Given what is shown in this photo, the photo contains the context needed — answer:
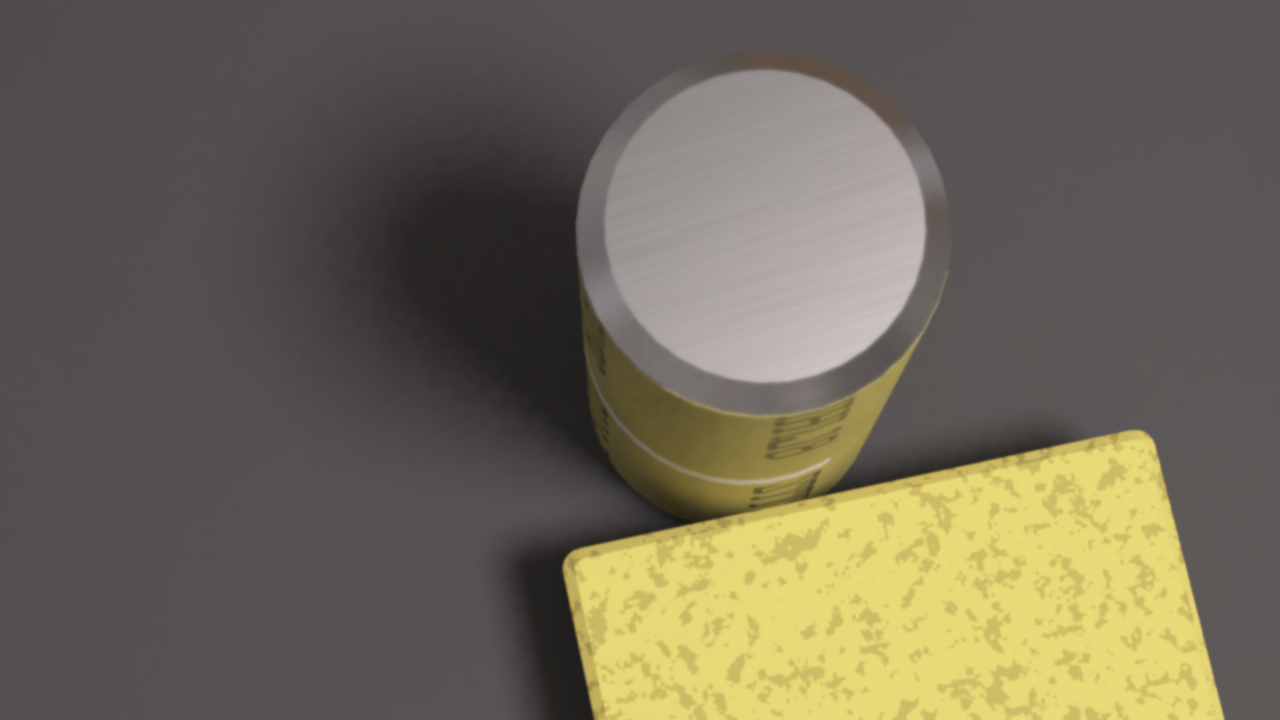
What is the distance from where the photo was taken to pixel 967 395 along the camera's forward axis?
527 millimetres

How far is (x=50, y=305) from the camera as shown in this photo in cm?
53.0

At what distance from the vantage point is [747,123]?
39.8 centimetres

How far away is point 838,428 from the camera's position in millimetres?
425

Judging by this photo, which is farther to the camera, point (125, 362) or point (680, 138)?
point (125, 362)

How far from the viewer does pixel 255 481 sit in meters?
0.52

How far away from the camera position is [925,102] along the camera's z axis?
0.54m

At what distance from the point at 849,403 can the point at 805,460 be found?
45mm

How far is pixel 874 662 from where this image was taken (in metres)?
0.48

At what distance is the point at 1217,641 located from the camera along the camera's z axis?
0.52 metres

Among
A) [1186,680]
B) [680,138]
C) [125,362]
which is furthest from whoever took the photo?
[125,362]

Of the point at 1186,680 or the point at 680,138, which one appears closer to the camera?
the point at 680,138

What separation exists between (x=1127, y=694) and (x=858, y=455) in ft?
0.24

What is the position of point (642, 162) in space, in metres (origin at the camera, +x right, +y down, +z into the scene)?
(0.000, -0.028, 0.397)

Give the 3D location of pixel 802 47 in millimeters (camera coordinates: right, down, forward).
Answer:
(31, -60, 540)

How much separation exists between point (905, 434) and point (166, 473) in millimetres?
137

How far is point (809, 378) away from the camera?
39.2cm

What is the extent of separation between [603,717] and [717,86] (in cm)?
13.0

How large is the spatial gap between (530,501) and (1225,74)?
15.5 centimetres

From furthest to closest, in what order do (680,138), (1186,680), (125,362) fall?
(125,362) → (1186,680) → (680,138)

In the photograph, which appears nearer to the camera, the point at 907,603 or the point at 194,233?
the point at 907,603

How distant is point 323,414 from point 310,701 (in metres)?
0.05

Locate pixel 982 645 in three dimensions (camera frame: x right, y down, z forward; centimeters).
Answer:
(5.9, 4.9, 48.3)
